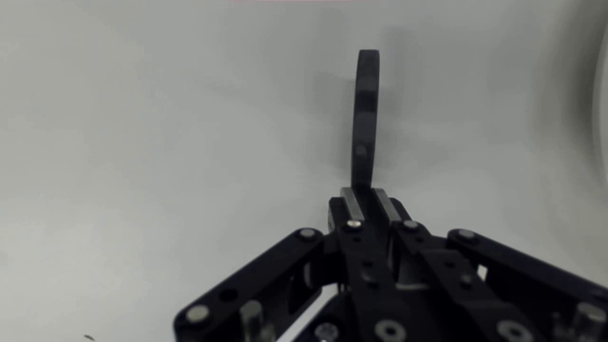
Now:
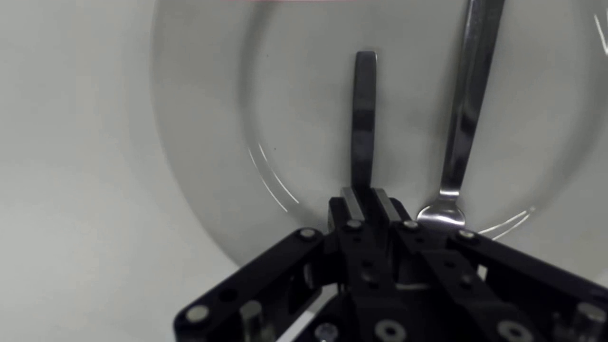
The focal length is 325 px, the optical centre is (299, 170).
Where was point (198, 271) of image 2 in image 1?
hidden
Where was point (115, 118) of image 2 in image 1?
[471, 137]
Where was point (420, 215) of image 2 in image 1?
out of view
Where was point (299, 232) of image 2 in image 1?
on the gripper
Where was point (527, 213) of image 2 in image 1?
out of view
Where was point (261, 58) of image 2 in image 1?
out of view
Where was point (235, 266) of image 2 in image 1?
hidden
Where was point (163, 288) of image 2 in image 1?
hidden
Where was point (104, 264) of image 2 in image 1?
hidden
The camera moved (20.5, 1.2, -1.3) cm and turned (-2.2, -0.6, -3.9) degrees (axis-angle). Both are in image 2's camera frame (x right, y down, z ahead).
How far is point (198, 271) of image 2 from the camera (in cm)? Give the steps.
In image 1: hidden, so can't triangulate
Depth by eye ≈ 20.5 cm
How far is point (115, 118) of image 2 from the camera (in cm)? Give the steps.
In image 1: (471, 137)
Lens distortion: small
Without the rotation = (471, 137) rotated by (2.2, 0.6, 3.9) degrees = (478, 136)
Shift in x = 478 - 115 = 363 px
Pixels from centre = 478 - 299 = 179 px
Depth = (focal length × move right - pixels from centre × move ahead) / shift = (325 × 20.5 - 179 × (-1.3)) / 363 = (6662.5 - (-232.7)) / 363 = 6895.2 / 363 = 19.0 cm
